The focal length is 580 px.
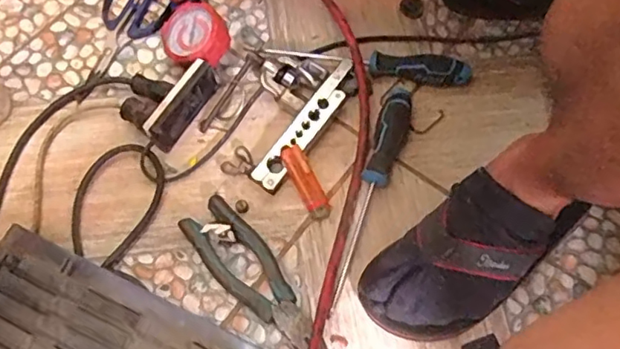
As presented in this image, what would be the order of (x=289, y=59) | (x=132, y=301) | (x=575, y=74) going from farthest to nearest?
(x=289, y=59)
(x=132, y=301)
(x=575, y=74)

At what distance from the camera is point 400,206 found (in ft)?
1.965

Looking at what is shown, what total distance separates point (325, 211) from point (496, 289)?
17.9cm

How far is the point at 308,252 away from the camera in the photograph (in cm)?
57.6

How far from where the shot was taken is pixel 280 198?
0.595 meters

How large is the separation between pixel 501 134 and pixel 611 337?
0.334m

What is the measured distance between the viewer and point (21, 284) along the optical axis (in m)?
0.523

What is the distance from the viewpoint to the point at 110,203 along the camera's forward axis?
1.940 feet

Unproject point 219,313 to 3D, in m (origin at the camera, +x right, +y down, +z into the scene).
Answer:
(-0.086, 0.133, 0.549)

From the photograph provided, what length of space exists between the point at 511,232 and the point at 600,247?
12.9cm

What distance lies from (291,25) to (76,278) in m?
0.376

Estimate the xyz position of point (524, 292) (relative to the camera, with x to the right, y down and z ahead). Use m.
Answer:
(0.210, 0.115, 0.563)

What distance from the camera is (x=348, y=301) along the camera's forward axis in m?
0.558

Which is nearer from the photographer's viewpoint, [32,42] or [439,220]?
[439,220]

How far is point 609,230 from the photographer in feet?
1.935

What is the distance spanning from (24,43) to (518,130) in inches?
22.72

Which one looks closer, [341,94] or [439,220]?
[439,220]

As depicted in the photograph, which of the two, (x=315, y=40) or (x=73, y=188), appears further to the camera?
(x=315, y=40)

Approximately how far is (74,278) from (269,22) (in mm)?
368

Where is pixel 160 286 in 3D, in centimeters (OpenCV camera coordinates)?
(-14.4, 10.9, 55.6)

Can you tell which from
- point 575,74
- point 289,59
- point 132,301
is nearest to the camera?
point 575,74

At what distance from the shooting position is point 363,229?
1.902ft

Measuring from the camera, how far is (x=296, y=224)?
59.4 centimetres
